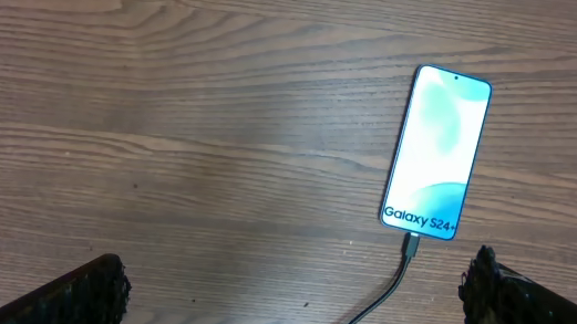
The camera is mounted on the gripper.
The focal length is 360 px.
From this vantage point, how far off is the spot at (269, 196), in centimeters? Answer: 33.9 cm.
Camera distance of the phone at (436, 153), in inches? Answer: 13.2 in.
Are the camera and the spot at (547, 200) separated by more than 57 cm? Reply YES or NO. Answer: NO.
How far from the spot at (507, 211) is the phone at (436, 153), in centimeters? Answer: 9.6 cm.
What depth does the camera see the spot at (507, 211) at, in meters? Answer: 0.347 m.
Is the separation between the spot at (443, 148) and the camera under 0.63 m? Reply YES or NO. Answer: YES.
